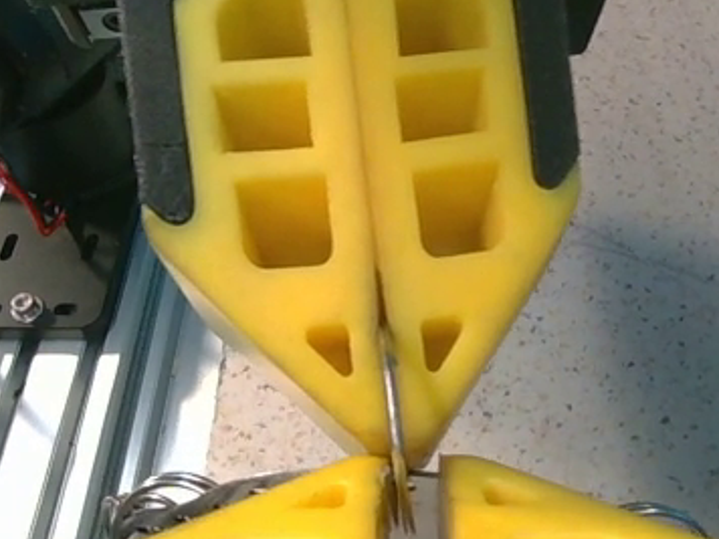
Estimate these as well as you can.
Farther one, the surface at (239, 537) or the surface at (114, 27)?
the surface at (114, 27)

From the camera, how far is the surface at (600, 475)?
320 mm

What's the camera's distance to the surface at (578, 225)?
391 mm

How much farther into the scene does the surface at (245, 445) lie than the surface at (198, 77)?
245 mm

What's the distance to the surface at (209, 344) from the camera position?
367 mm

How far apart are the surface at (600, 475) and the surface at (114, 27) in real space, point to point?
261 mm

